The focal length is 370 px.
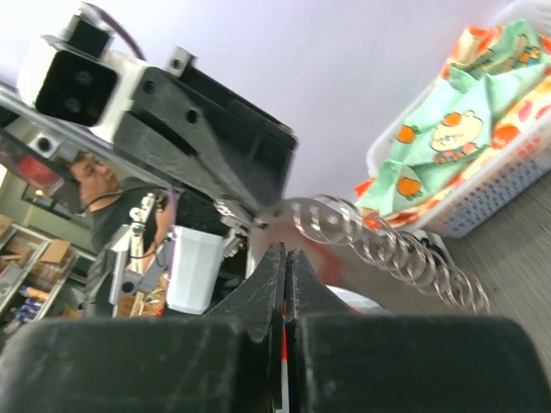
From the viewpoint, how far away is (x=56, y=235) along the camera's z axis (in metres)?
3.655

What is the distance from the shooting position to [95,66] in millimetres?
218

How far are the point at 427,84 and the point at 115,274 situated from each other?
0.593 meters

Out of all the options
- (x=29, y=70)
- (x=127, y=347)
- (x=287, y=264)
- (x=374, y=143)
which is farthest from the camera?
(x=374, y=143)

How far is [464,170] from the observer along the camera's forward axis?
0.504 m

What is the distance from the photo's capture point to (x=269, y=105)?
25.49 inches

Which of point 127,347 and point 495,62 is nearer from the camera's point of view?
point 127,347

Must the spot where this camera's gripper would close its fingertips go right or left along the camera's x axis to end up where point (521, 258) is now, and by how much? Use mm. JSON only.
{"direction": "right", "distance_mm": 301}

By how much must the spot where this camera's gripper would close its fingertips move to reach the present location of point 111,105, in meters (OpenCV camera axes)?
(-0.104, -0.082, 0.083)

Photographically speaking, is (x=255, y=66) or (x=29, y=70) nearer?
(x=29, y=70)

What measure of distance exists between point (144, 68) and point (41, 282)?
394.5cm

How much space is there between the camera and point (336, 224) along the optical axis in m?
0.171

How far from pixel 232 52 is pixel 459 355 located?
2.060 ft

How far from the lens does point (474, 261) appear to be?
1.624 ft

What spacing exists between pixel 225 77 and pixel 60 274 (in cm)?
366.3

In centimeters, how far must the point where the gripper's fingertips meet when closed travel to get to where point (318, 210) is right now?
3.3

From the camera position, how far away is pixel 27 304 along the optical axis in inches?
132.82

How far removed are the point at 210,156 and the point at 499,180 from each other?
406 millimetres

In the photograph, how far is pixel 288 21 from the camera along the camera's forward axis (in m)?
0.570

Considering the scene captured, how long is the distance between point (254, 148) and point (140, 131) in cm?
6.6

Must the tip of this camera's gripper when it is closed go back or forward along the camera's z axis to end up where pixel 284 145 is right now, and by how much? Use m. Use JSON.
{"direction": "forward", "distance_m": 0.084}

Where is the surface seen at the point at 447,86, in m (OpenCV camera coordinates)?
(0.270, -0.189, 0.571)

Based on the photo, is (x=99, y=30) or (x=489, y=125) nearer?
(x=99, y=30)

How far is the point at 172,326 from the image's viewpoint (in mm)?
34

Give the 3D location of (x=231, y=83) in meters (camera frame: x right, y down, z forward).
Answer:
(-0.073, -0.204, 0.626)

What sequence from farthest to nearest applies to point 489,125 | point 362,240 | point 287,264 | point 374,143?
1. point 374,143
2. point 489,125
3. point 362,240
4. point 287,264

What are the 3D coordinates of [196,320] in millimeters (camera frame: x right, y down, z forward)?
(-7, 11, 35)
